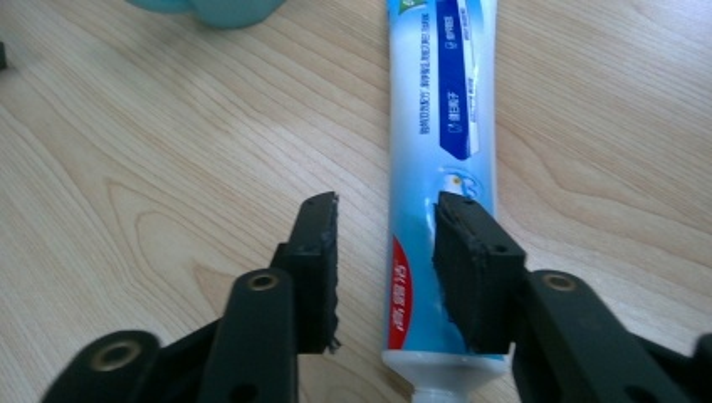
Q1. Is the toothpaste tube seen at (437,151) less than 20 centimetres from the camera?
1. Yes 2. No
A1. 1.

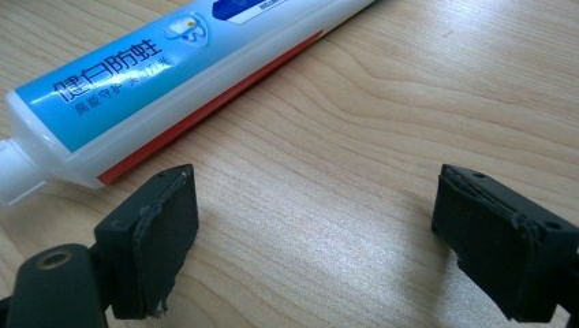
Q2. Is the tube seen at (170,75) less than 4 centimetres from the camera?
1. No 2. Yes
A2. 1.

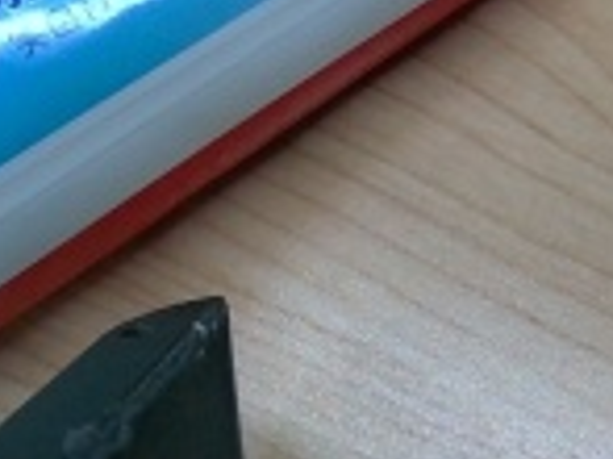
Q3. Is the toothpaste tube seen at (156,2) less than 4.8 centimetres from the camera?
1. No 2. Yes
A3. 1.

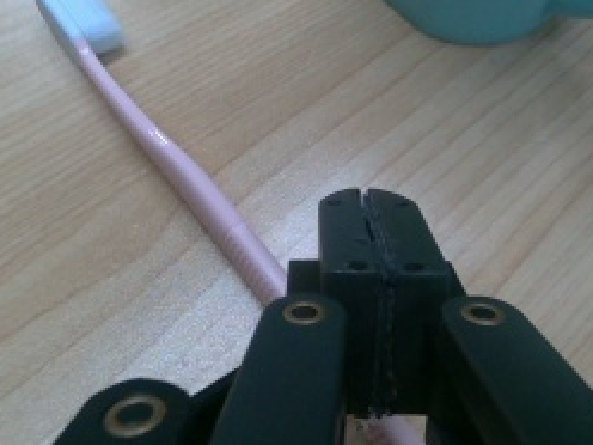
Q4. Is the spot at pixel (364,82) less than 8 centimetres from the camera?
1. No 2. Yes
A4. 1.

